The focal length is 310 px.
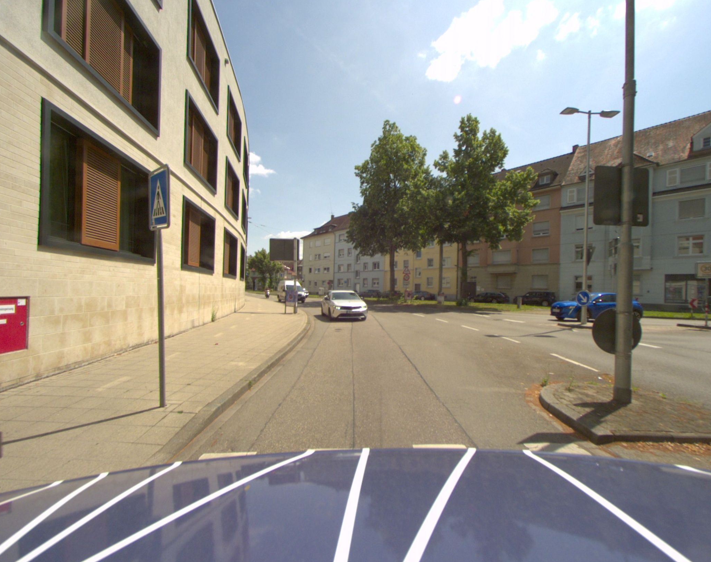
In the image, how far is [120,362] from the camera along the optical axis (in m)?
6.30

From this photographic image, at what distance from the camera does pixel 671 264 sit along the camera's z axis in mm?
27459

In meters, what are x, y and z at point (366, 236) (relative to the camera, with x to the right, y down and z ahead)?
(1.22, -4.38, 31.37)

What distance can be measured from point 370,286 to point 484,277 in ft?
72.9

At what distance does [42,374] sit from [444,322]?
1324 cm

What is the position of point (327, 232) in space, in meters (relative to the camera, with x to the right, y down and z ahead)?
(-5.77, -10.28, 68.39)

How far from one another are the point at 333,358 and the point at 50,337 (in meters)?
4.85

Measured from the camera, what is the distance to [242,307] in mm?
19388

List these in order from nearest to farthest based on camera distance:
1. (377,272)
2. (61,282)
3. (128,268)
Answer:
(61,282)
(128,268)
(377,272)

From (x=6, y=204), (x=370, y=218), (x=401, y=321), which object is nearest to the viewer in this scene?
(x=6, y=204)

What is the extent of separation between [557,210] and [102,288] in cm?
4075

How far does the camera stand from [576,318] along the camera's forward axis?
14.3 meters

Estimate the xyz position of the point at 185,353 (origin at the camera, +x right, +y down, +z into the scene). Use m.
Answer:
(-3.84, 1.65, 7.23)

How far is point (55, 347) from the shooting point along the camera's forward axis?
4909 millimetres

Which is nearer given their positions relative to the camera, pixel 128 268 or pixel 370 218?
pixel 128 268

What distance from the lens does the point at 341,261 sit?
64842 millimetres

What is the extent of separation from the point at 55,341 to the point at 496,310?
21.3 meters

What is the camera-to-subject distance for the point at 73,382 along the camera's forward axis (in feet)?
16.5

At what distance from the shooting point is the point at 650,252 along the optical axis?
91.8 feet

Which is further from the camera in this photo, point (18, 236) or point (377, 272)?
point (377, 272)

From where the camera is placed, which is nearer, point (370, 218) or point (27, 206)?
point (27, 206)

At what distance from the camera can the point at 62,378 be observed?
502 cm

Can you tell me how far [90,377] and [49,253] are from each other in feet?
6.81
